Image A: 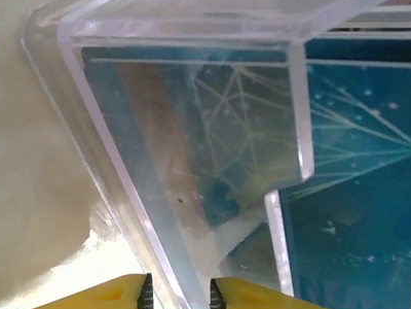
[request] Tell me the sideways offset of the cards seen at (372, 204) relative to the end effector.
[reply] right 1.1 inches
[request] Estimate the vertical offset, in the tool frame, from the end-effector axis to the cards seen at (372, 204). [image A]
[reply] up 1.5 inches
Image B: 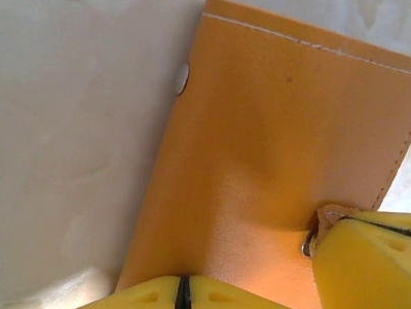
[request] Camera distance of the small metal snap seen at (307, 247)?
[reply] 4.1 inches
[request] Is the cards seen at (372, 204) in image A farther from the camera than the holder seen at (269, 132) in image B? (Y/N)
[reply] N
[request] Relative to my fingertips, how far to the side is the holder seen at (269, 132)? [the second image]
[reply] right 0.7 inches
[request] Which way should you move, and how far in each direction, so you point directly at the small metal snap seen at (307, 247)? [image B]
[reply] right 1.3 inches, up 0.1 inches
